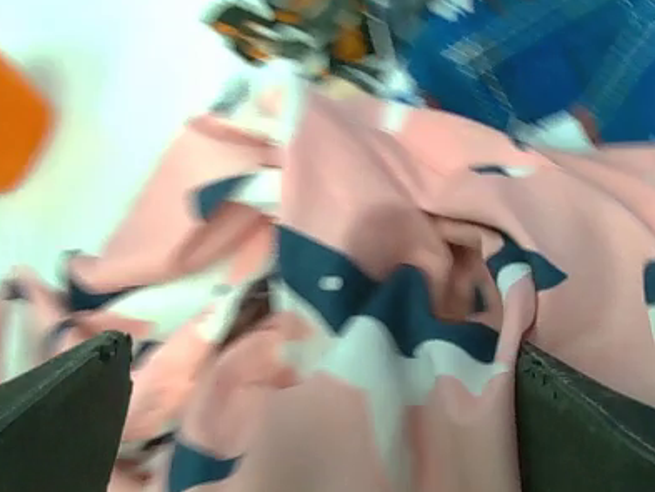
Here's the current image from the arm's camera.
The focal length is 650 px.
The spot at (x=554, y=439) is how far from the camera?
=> 11.4 cm.
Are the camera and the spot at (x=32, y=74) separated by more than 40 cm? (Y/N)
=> Y.
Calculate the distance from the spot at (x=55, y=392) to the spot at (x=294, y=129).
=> 10.0 cm.
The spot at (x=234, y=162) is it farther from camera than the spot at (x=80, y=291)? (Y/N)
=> N.
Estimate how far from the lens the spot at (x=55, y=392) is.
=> 10.6 cm.
